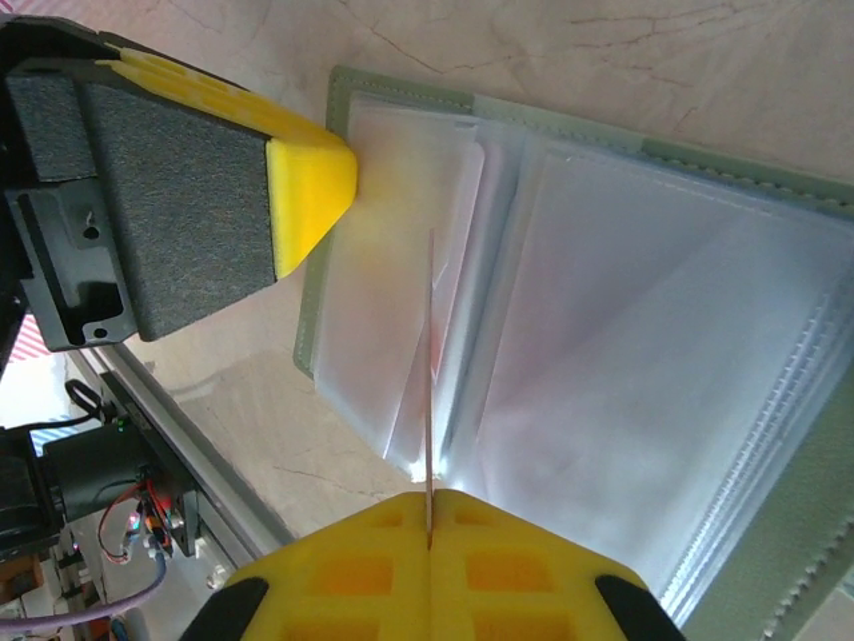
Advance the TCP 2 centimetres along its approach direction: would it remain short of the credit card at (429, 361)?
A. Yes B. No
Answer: A
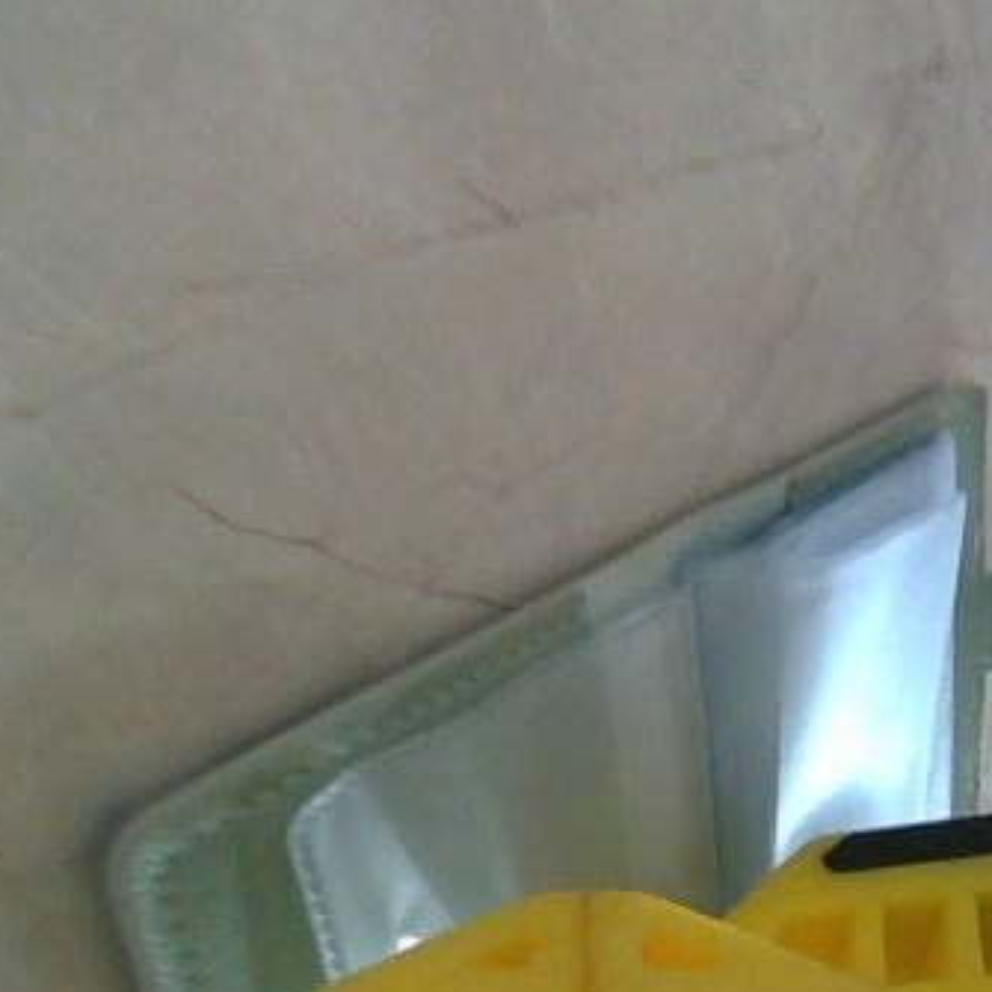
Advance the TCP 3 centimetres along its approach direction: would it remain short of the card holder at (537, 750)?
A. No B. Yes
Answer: B
